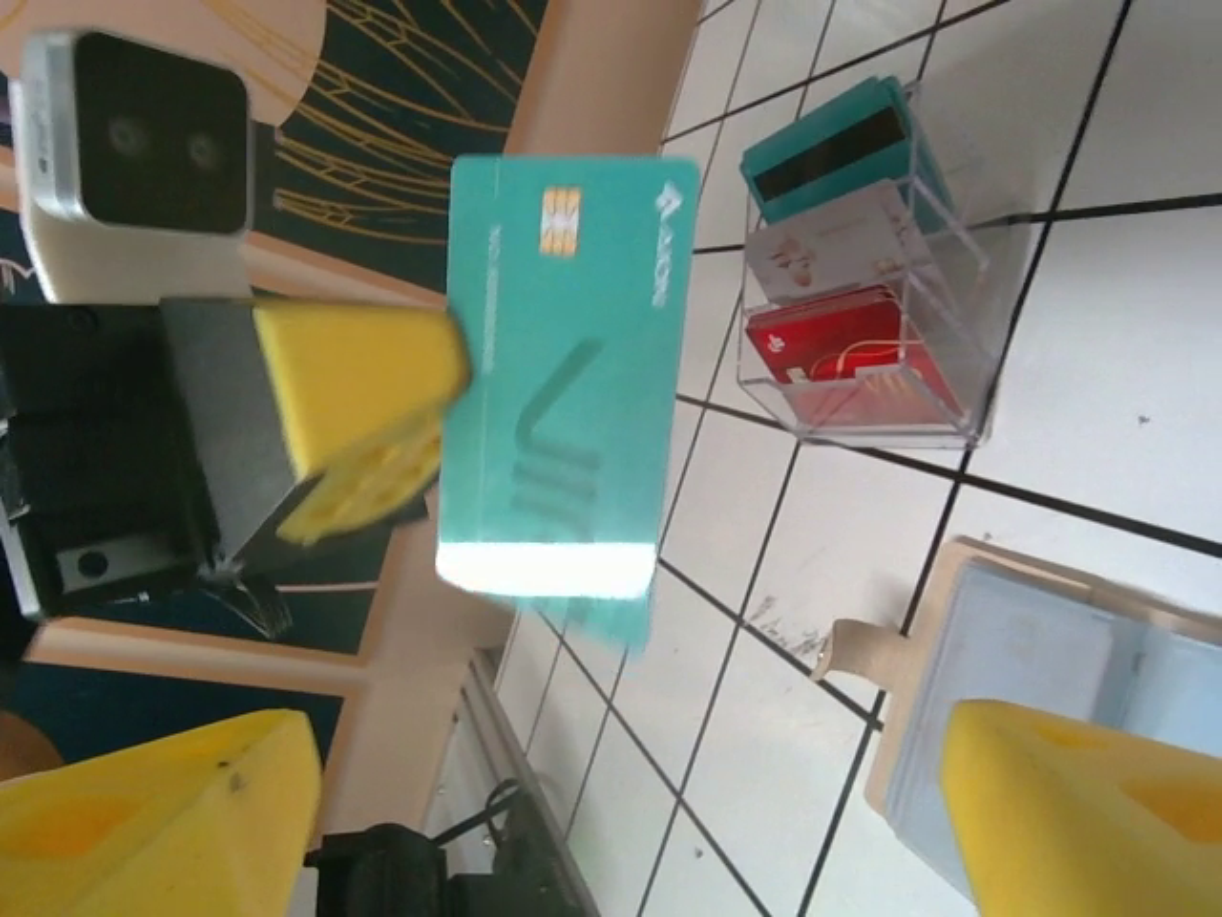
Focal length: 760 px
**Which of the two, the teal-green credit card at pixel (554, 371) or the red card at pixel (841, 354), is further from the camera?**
the red card

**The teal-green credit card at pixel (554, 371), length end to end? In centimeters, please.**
8.4 cm

